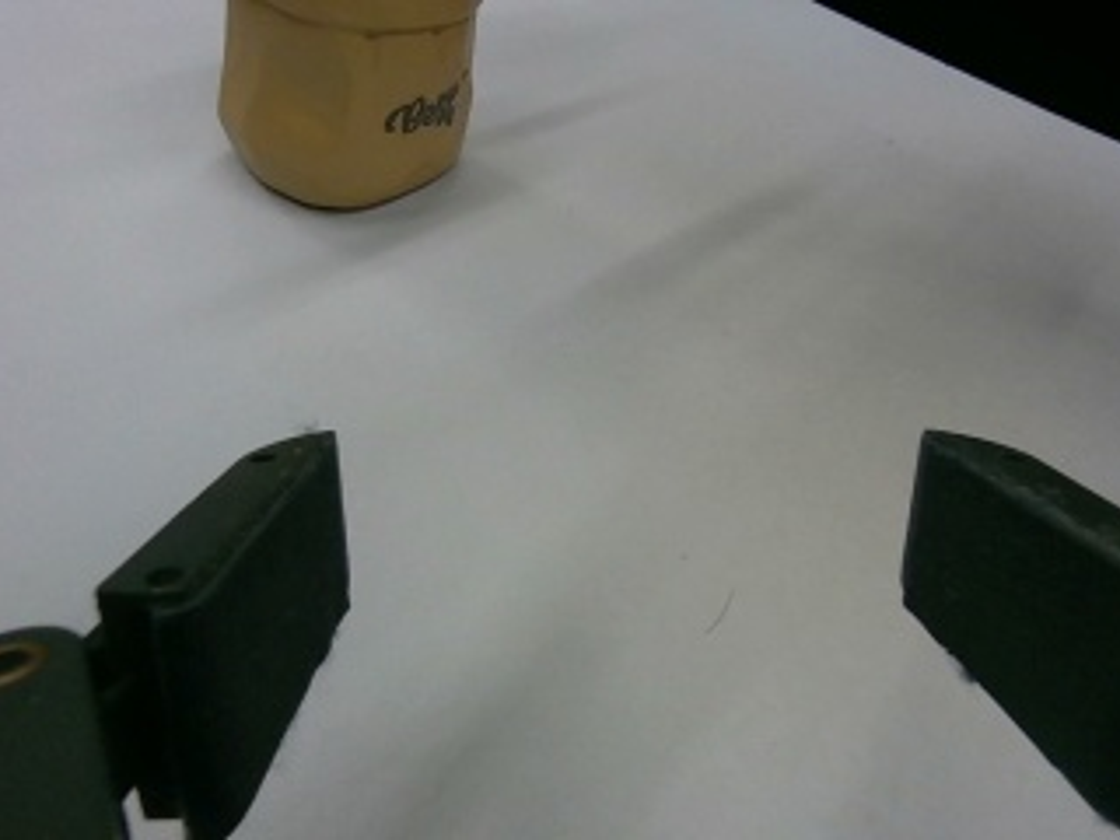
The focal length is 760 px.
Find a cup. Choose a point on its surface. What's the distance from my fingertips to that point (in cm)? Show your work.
Where the fingertips would meet: pixel (631, 470), depth ≈ 11.4 cm
Cup: pixel (348, 92), depth ≈ 22.5 cm
Forward = object depth - fingertip depth = 22.5 - 11.4 = 11.1 cm
Right of the fingertips ≈ -7.5 cm
Down from the fingertips ≈ -10.5 cm
Straight-line distance = sqrt(forward^2 + right^2 + down^2) = sqrt(11.1^2 + (-7.5)^2 + (-10.5)^2) = 17.0 cm
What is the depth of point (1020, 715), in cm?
8.2
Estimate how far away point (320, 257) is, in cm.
23.8
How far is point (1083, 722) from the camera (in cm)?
7.4
